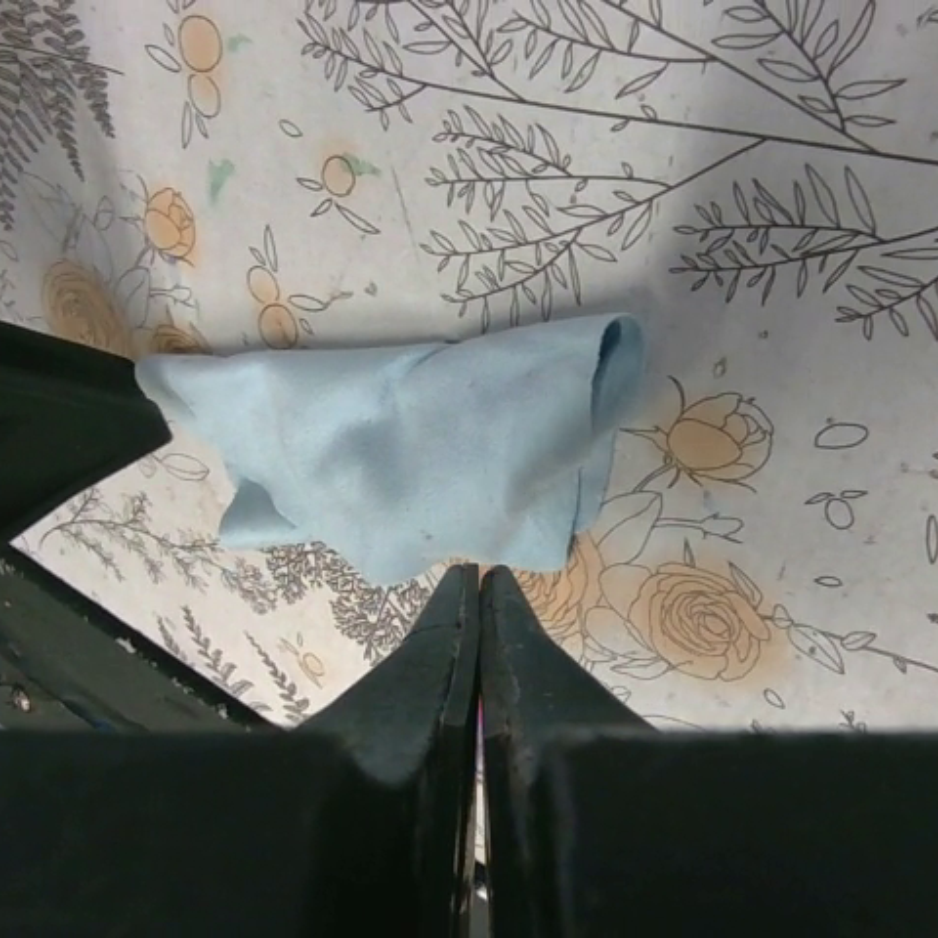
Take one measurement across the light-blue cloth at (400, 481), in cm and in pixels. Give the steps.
Physical size ≈ 4.9 cm
Opposite edges: (389, 348), (409, 576)
Apparent size = √((409 - 389)² + (576 - 348)²) = 229 px
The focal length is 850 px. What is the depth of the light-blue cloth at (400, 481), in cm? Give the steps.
Depth = focal length × physical size / apparent size = 850 × 4.9 / 229 = 18.2 cm
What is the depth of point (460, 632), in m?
0.11
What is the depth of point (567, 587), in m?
0.18
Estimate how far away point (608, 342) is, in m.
0.14
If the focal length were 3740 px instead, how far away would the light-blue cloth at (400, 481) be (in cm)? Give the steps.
Depth = focal length × physical size / apparent size = 3740 × 4.9 / 229 = 80.0 cm
